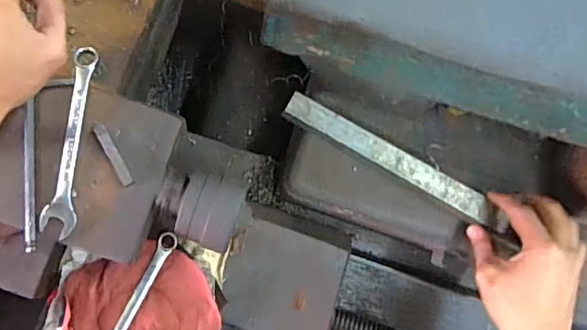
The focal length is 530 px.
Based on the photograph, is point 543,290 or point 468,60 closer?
point 468,60

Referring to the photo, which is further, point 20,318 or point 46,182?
point 20,318

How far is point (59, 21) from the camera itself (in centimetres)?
32.6

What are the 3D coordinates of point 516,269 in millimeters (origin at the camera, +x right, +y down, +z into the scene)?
(184, 88, 495)

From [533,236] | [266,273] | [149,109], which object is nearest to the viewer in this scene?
[149,109]

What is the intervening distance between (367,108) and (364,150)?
0.06 metres

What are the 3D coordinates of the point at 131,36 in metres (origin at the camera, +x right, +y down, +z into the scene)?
(-0.178, -0.141, 0.560)

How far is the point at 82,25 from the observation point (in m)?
0.55

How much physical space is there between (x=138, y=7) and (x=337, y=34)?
26.2cm

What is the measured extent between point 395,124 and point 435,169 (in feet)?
0.20

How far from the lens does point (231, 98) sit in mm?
743

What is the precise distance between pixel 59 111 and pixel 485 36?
1.128 feet

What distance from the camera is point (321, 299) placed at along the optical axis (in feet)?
1.98

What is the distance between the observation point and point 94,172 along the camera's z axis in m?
0.44

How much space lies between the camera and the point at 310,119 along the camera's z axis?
0.55 m

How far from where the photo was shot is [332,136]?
1.820 ft

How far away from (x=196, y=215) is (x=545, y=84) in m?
0.28

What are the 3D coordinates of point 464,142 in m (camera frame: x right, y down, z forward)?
(0.173, -0.025, 0.598)

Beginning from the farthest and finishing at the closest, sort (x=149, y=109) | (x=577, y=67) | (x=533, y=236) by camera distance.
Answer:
(x=533, y=236), (x=149, y=109), (x=577, y=67)

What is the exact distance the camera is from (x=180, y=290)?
55.3 cm

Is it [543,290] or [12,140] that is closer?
[12,140]

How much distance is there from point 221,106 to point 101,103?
305mm

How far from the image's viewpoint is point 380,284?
0.99 m
